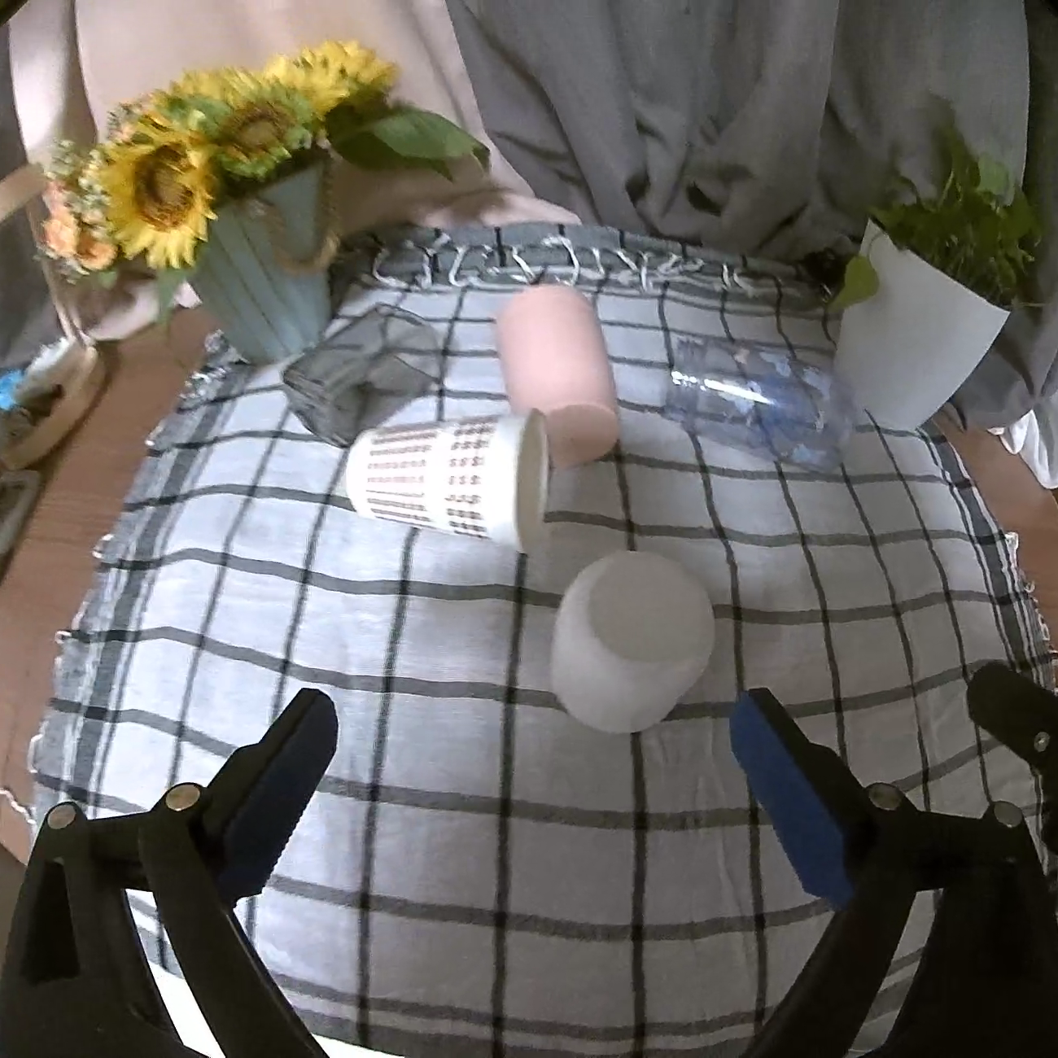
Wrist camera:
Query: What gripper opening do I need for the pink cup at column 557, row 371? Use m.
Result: Just about 0.064 m.
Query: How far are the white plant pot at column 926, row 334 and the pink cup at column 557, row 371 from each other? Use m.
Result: About 0.286 m.
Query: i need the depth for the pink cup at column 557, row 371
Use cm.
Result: 26.8 cm or so.
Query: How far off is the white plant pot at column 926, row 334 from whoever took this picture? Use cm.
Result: Roughly 26.0 cm from the viewpoint.
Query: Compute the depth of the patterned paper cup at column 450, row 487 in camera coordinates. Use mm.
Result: It's about 227 mm away.
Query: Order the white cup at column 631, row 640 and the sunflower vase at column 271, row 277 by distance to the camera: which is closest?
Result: Closer: the white cup
